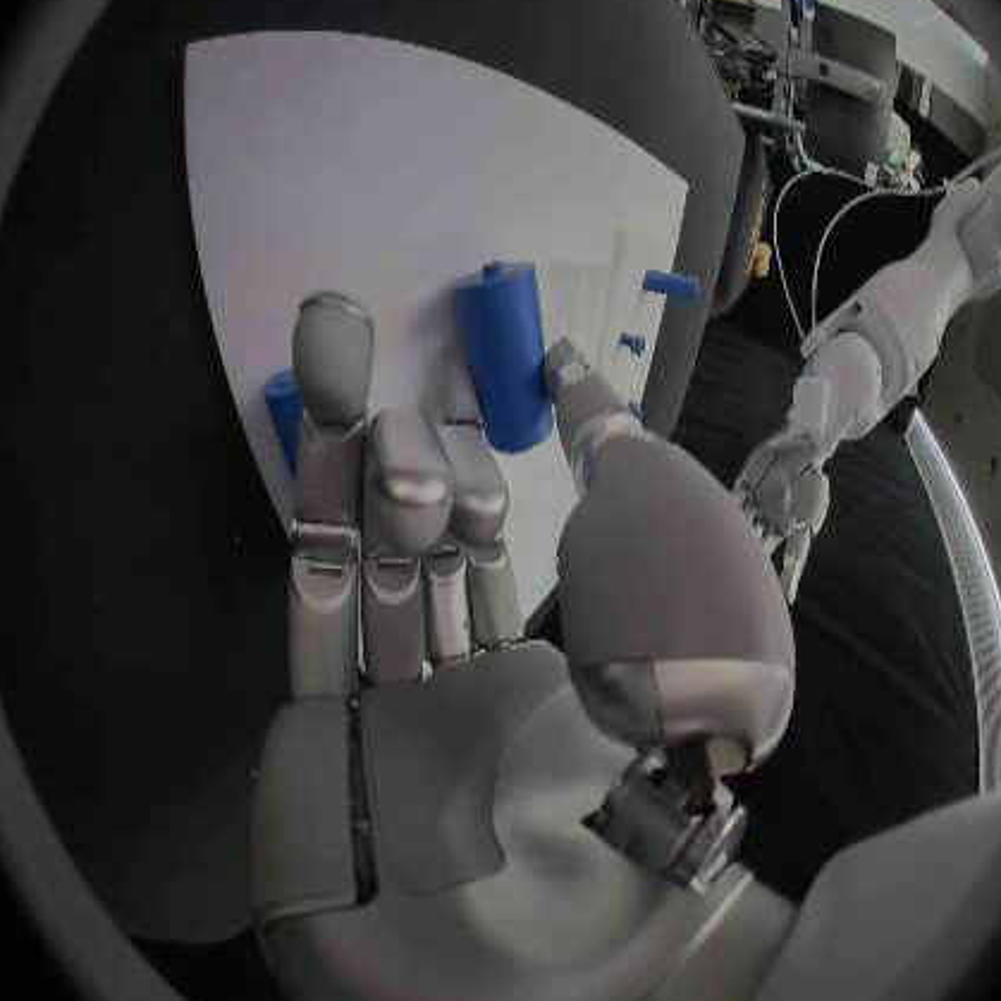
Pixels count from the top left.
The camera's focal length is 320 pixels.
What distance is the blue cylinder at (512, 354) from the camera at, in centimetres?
12.2
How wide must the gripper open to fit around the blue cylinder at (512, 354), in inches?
1.3
